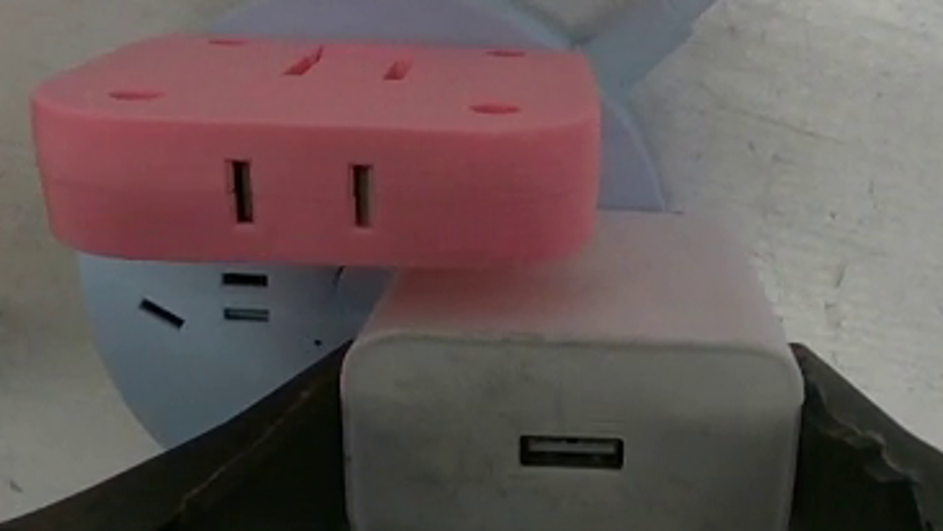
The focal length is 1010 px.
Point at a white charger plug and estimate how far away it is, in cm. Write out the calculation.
Location: (573, 485)
Endpoints: (341, 391), (802, 391)
Size in pixels = 802 − 341 = 461 px
True size ≈ 5.4 cm
Depth = focal length × true size ÷ size in pixels = 1010 × 5.4 ÷ 461 = 11.8 cm
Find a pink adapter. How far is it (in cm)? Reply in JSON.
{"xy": [315, 137], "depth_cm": 11.0}
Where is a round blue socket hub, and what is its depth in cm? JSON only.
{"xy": [186, 331], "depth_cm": 17.1}
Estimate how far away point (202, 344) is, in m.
0.17
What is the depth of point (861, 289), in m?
0.21
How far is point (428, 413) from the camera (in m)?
0.12
